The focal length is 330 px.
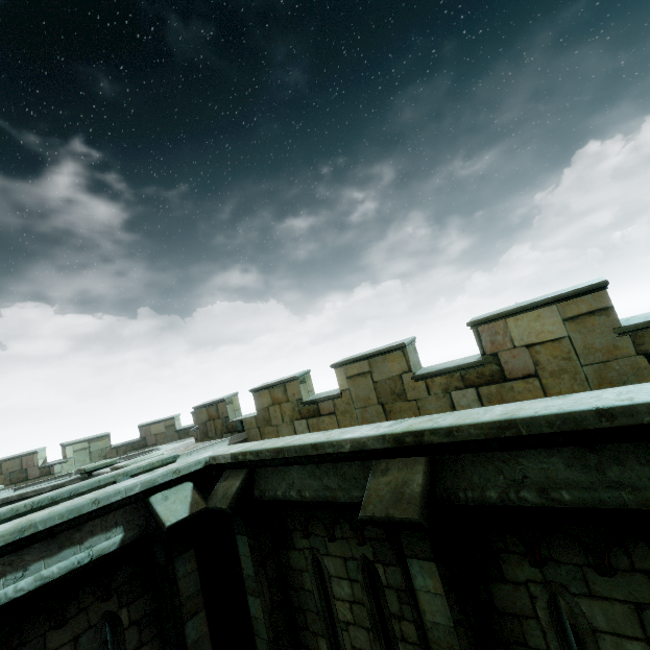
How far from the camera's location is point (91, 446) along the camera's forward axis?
1836cm

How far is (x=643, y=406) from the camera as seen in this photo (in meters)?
2.51

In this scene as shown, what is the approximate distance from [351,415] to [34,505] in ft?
23.0

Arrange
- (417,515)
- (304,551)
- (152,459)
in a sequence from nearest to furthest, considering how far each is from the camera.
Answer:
1. (417,515)
2. (304,551)
3. (152,459)

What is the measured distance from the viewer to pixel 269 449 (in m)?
5.18

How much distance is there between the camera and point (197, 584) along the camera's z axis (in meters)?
5.40

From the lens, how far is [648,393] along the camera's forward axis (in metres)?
2.70

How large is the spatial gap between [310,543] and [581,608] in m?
3.43

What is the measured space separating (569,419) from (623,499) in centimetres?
70

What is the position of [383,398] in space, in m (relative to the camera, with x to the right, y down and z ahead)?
(1.45, 1.84, 8.29)

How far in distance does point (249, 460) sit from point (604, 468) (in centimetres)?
459

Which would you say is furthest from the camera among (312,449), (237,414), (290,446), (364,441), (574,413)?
(237,414)

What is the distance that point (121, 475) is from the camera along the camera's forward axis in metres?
7.92

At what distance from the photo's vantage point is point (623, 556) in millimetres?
2882

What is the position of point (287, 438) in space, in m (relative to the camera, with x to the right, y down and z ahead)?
(-0.65, 1.98, 5.74)

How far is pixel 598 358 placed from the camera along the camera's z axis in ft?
18.6

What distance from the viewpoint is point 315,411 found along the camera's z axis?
382 inches

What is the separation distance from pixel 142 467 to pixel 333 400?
5.10 m

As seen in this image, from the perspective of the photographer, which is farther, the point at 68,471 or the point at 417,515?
the point at 68,471

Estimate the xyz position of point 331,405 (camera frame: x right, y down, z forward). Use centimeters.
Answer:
(17, 228, 932)

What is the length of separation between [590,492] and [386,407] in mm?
5505

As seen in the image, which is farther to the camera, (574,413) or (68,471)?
(68,471)
